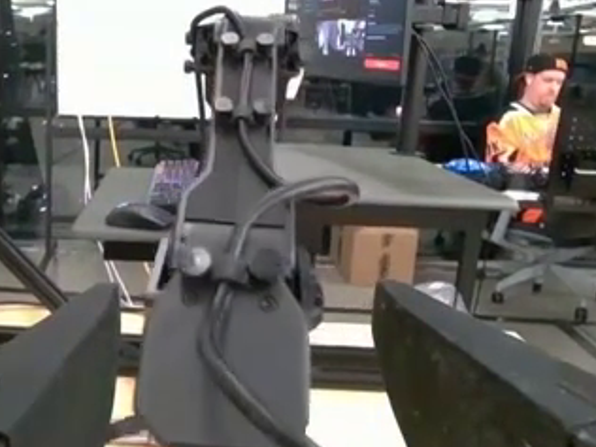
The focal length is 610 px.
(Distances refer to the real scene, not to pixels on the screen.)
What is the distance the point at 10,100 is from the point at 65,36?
63.6 centimetres

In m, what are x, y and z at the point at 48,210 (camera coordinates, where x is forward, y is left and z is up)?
(3.313, 1.420, 0.072)

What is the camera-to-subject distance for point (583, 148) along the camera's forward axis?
2.339 m

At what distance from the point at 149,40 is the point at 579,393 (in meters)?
3.332

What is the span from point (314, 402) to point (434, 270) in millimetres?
2887

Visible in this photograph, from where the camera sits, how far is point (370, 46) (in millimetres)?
1190

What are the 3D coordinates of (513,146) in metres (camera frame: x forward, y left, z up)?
(2.724, -0.883, 0.326)

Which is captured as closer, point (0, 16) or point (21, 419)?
point (21, 419)

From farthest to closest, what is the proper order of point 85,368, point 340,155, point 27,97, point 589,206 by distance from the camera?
point 27,97
point 589,206
point 340,155
point 85,368

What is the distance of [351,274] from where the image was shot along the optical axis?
343.6cm

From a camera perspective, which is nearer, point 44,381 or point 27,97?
point 44,381

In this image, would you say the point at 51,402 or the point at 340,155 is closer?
the point at 51,402

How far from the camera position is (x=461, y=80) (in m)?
3.637

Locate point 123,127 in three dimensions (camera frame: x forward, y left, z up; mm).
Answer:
(3352, 988, 545)

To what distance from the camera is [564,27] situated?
376.3 centimetres

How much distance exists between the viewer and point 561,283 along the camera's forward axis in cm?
356.0

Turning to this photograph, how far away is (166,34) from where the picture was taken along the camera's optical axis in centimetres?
315.2

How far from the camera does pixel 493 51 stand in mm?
3627

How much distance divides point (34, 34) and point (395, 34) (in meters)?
2.911

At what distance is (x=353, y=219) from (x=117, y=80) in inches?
95.60

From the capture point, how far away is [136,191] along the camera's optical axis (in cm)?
126.4

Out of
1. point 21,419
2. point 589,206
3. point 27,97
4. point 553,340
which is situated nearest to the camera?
point 21,419

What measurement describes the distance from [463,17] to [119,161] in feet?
6.881
